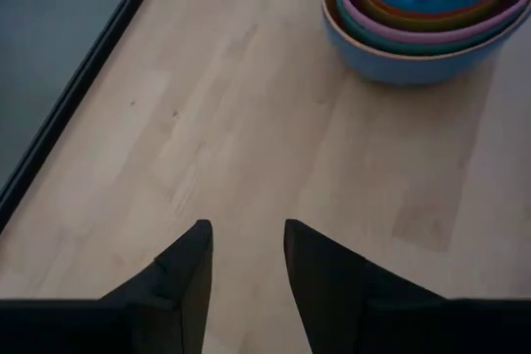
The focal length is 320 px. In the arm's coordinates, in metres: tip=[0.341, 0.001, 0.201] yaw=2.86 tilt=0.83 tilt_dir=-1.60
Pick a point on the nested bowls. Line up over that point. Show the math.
Nested bowls: at (426, 26)
Going straight down, the gripper lands at: (293, 297)
Offset right in the picture ~ 0.129 m
Offset up in the picture ~ 0.189 m
Picture right, in the arm's axes = (cos(yaw), sin(yaw)) = (cos(2.86), sin(2.86)) = (-0.961, 0.278)
Picture up, in the arm's axes = (-sin(yaw), cos(yaw)) = (-0.278, -0.961)
Move = offset right * picture right + offset up * picture up = 0.129 * (-0.961, 0.278) + 0.189 * (-0.278, -0.961) = (-0.177, -0.146) m
Goal = tip + move = (0.341, 0.001) + (-0.177, -0.146) = (0.164, -0.145) m
Length of the move = sqrt((-0.177)**2 + (-0.146)**2) = 0.229 m
Lined up to begin with (within 0.02 m)? 0.229 >= 0.02, so no
